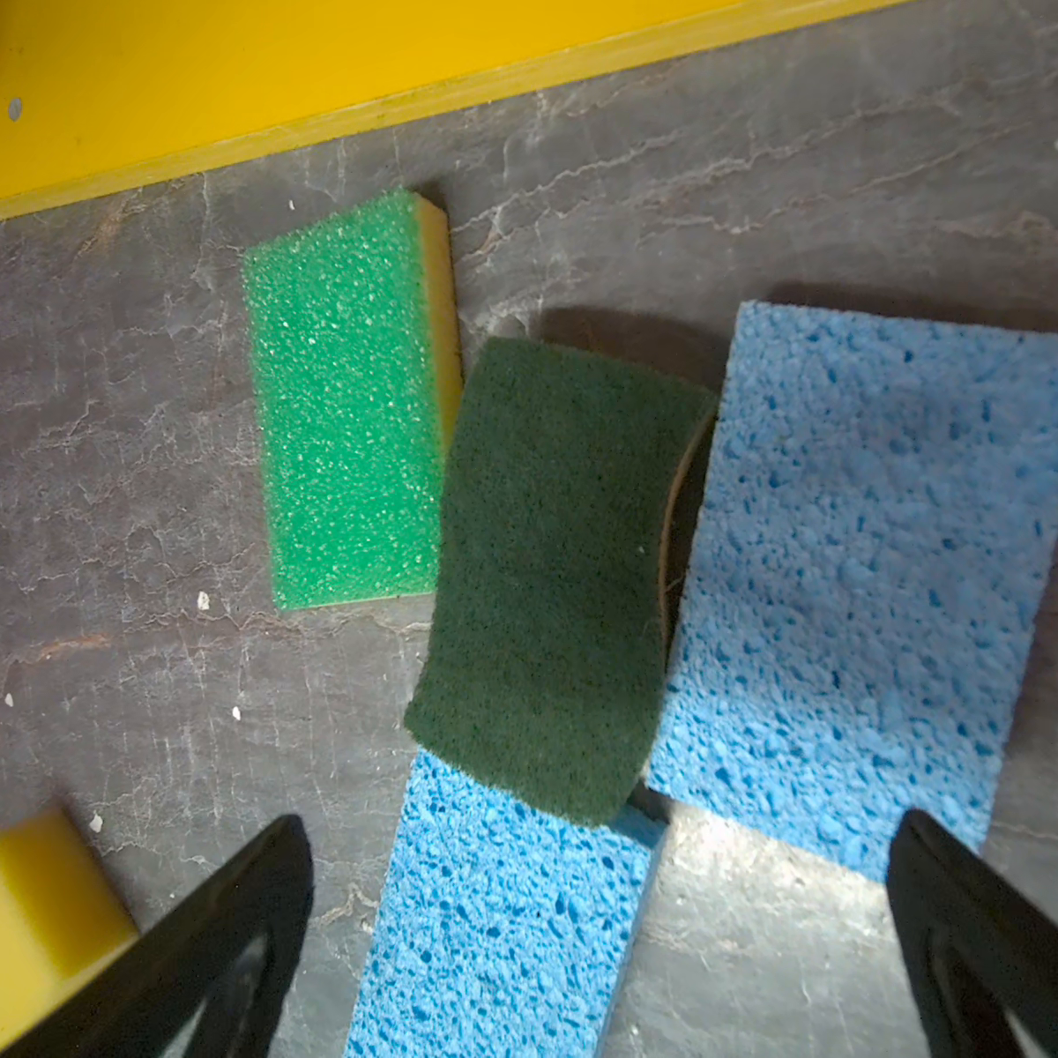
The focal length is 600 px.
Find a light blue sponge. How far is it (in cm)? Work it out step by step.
Location: (897, 438)
Edges: (817, 853), (923, 322)
Size in the image = √((923 - 817)² + (853 - 322)²) = 541 px
True size ≈ 11.7 cm
Distance = focal length × true size / size in the image = 600 × 11.7 / 541 = 13.0 cm
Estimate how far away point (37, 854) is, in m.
0.249
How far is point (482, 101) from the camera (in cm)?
19.0
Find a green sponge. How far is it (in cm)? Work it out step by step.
Location: (533, 707)
Edges: (517, 793), (595, 356)
Size in the image = √((595 - 517)² + (793 - 356)²) = 444 px
True size ≈ 10.9 cm
Distance = focal length × true size / size in the image = 600 × 10.9 / 444 = 14.7 cm
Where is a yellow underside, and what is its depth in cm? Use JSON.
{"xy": [152, 90], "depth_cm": 23.2}
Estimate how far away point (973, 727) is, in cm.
12.8
